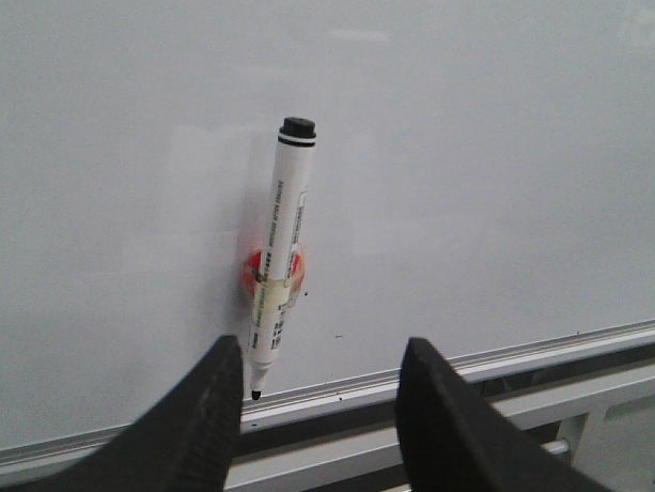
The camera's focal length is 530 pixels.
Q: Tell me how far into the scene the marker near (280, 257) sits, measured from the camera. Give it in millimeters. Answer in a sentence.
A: The marker near (280, 257) is at a depth of 226 millimeters.
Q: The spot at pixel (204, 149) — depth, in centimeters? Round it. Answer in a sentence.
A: From the viewpoint of this photo, the spot at pixel (204, 149) is 22 centimeters away.
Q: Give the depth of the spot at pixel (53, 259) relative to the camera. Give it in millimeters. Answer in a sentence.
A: Relative to the camera, the spot at pixel (53, 259) sits at a depth of 215 millimeters.
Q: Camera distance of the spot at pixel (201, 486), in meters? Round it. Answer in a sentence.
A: The distance from the camera to the spot at pixel (201, 486) is 0.08 meters.
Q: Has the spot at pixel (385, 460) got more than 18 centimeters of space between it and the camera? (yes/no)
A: Yes
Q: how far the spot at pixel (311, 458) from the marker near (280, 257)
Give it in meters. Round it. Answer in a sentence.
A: In the real scene, the spot at pixel (311, 458) and the marker near (280, 257) are separated by 0.16 meters, point to point.
